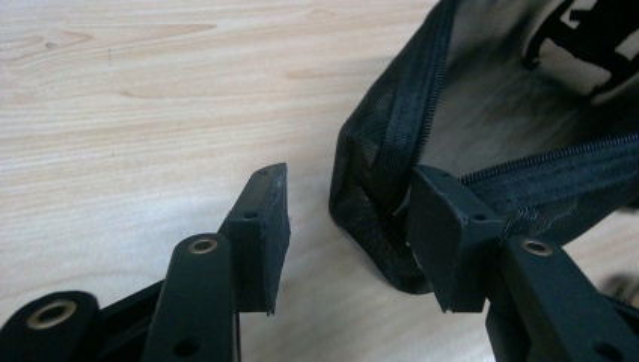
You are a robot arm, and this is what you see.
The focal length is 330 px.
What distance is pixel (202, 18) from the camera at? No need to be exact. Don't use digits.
Twenty-two centimetres.
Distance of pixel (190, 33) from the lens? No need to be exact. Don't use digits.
Twenty-one centimetres.
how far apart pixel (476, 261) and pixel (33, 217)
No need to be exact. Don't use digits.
Seventeen centimetres.
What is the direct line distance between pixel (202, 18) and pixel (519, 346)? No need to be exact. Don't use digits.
Twenty-four centimetres.
